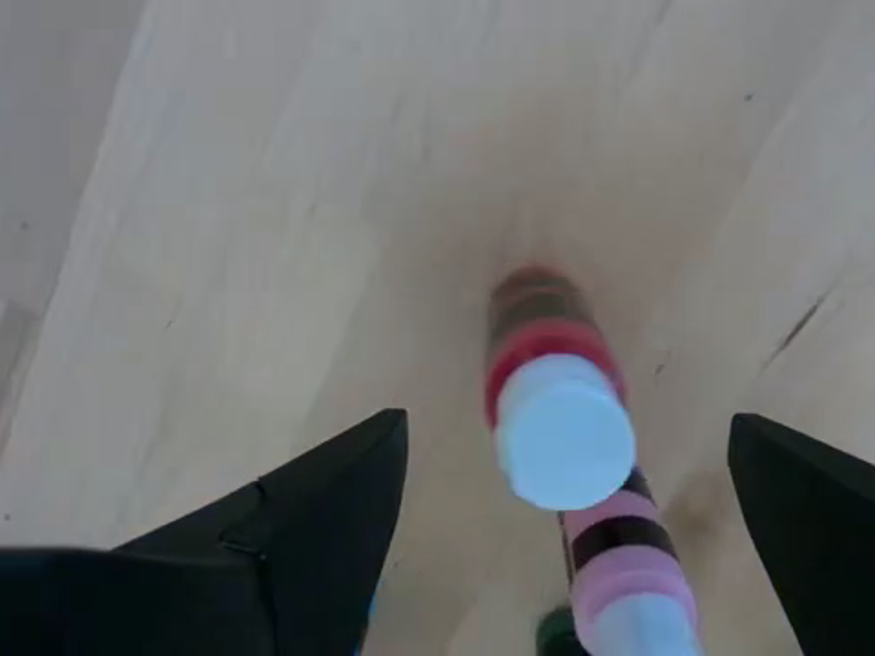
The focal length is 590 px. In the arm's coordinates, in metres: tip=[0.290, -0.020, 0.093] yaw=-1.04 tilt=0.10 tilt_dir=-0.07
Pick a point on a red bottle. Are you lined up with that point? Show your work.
Red bottle: at (556, 418)
Going straight down, the gripper lands at: (563, 426)
Gap right in the picture ≈ -0.001 m
Gap up in the picture ≈ 0.002 m
Picture right, in the arm's axes = (cos(yaw), sin(yaw)) = (cos(-1.04), sin(-1.04)) = (0.506, -0.862)
Picture up, in the arm's axes = (-sin(yaw), cos(yaw)) = (0.862, 0.506)
Move = gap right × picture right + gap up × picture up = -0.001 × (0.506, -0.862) + 0.002 × (0.862, 0.506) = (0.001, 0.002) m
Goal = tip + move = (0.290, -0.020) + (0.001, 0.002) = (0.291, -0.018) m
Distance to move = √(0.001² + 0.002²) = 0.002 m
Lined up (within 0.02 m)? 0.002 < 0.02, so yes
